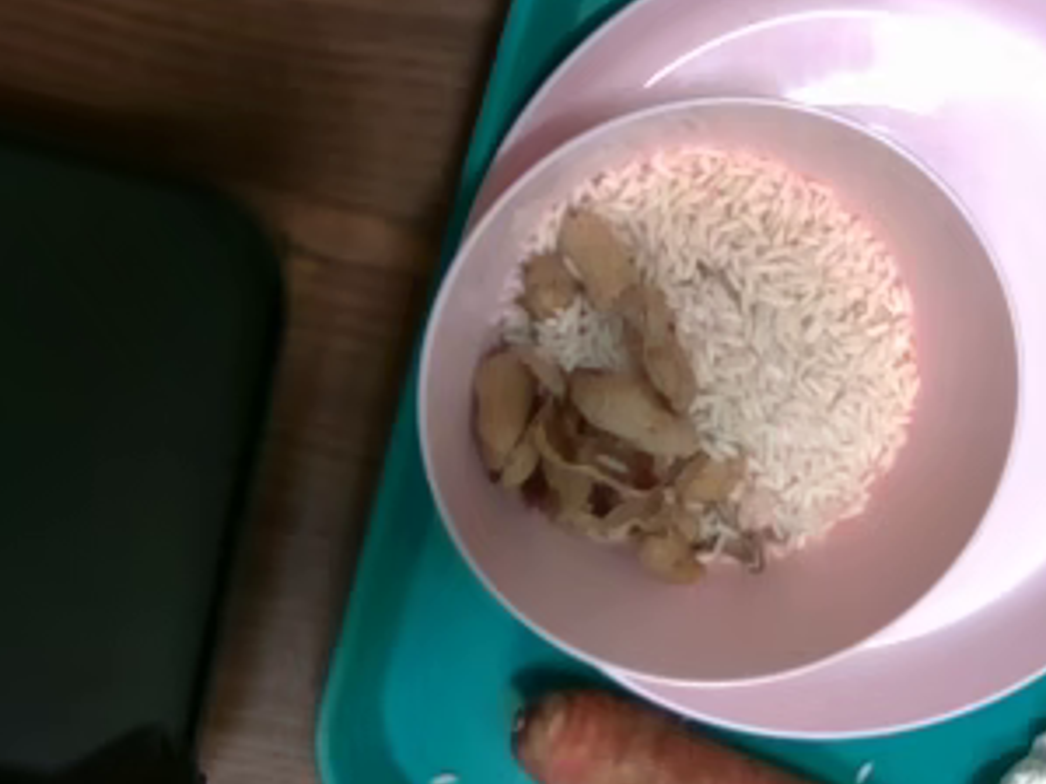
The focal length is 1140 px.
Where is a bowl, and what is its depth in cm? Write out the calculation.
Position in the image: (739, 628)
Edges: (421, 390), (1016, 390)
Span in the image = 1016 − 421 = 595 px
Physical span ≈ 12.1 cm
Depth = focal length × physical span / span in the image = 1140 × 12.1 / 595 = 23.2 cm
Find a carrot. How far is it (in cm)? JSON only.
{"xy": [613, 754], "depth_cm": 26.6}
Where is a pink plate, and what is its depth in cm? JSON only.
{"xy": [893, 26], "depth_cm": 25.3}
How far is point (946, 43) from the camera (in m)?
0.256
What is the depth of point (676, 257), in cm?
24.6
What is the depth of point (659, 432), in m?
0.238
